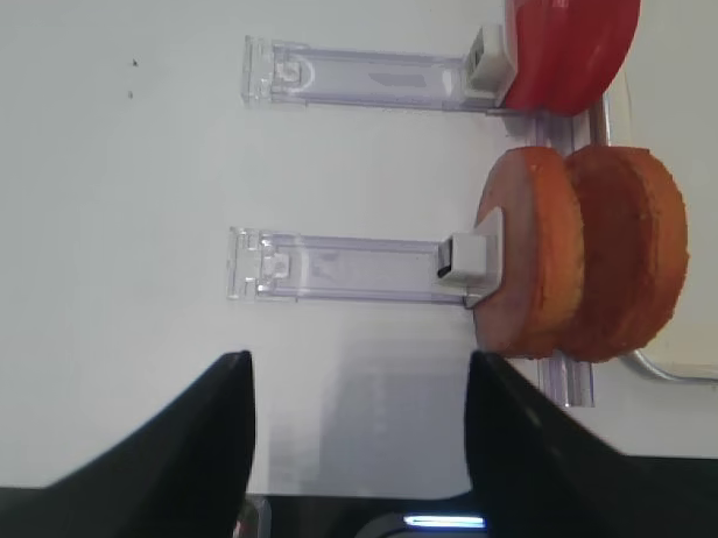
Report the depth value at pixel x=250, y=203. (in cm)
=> The depth is 30.6 cm.
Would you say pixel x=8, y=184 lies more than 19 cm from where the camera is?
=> Yep.
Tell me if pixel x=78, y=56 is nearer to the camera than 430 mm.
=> Yep.
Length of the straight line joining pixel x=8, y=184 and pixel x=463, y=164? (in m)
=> roughly 0.243 m
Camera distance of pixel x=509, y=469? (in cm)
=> 9.3 cm from the camera.
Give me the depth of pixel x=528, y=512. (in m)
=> Depth: 0.086 m.
